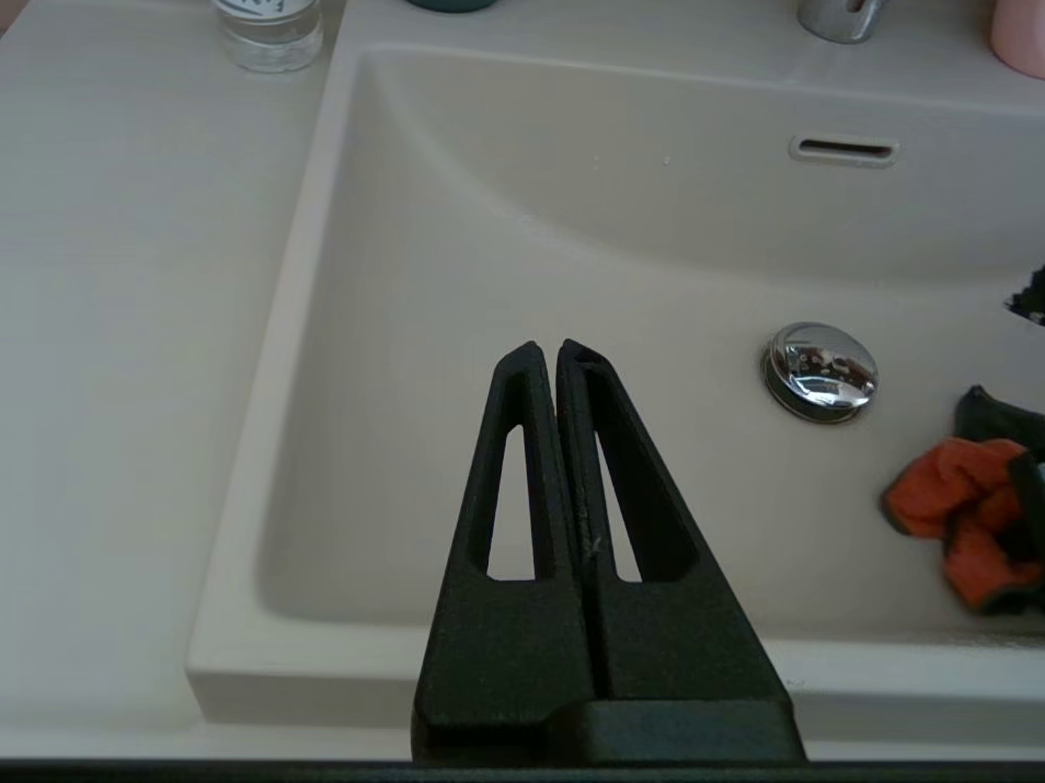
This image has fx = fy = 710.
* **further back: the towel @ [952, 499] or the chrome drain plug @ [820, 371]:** The chrome drain plug
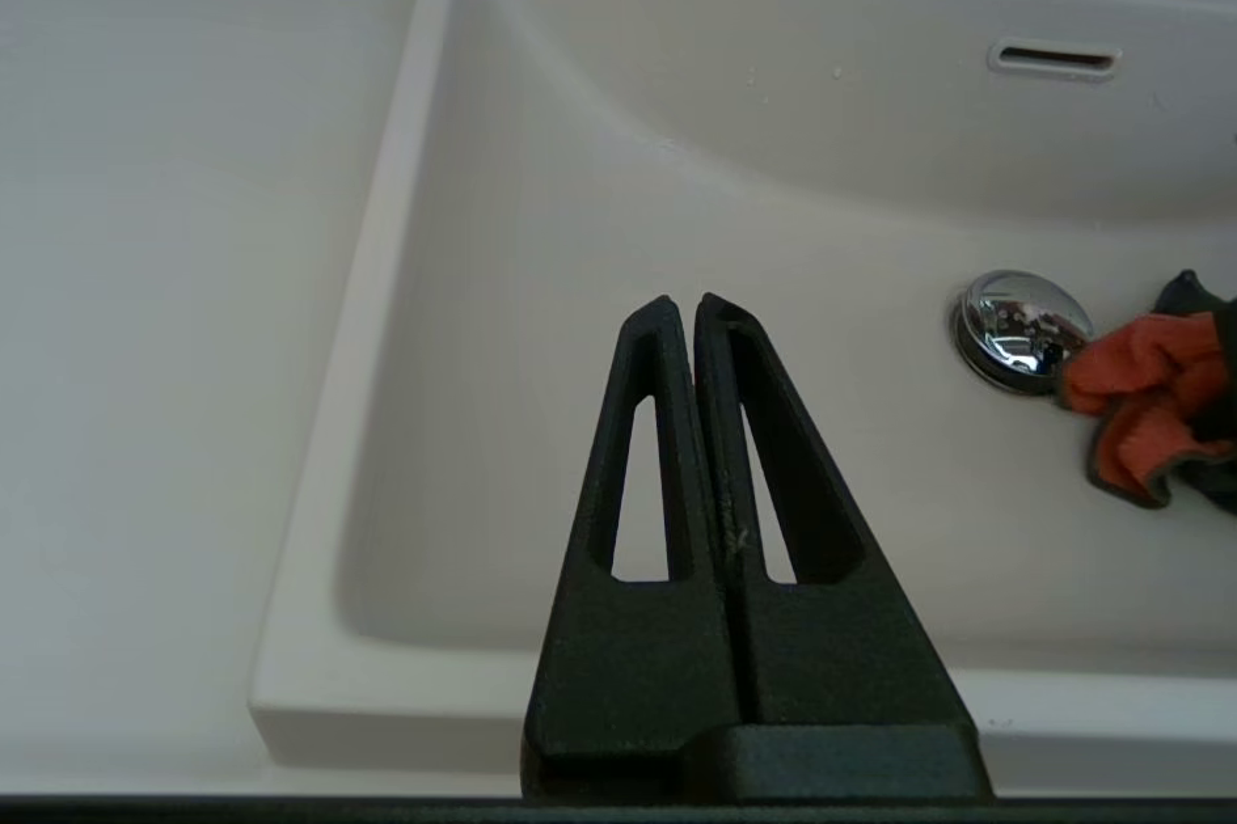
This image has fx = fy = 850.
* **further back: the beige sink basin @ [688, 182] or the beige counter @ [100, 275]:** The beige sink basin
